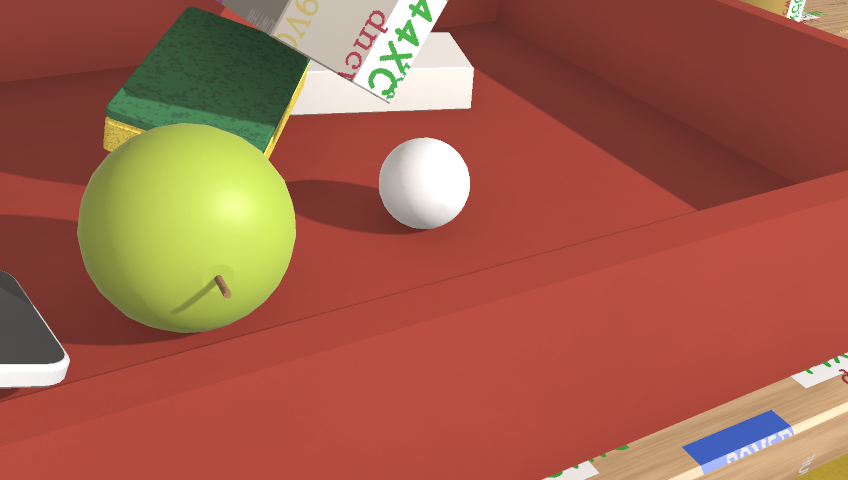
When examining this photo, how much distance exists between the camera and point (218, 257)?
260mm

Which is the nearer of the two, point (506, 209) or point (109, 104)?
point (109, 104)

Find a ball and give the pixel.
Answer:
(424, 183)

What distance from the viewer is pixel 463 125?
0.461 m

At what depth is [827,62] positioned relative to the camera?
389mm

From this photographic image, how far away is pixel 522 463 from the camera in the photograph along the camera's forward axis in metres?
0.240

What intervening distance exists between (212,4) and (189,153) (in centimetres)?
29.2

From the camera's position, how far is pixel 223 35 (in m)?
0.415

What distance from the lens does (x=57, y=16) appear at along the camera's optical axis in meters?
0.480

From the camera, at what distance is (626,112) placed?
1.601ft

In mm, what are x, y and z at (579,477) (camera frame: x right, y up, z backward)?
(47, -73, -250)

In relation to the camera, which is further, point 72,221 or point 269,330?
point 72,221

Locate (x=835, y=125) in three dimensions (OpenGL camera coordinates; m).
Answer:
(0.197, 0.055, -0.393)

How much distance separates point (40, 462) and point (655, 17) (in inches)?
16.62

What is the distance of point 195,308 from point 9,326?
0.057 metres

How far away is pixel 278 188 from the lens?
27.9 centimetres

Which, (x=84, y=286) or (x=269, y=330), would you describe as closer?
(x=269, y=330)

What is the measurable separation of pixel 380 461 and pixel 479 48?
0.415 metres
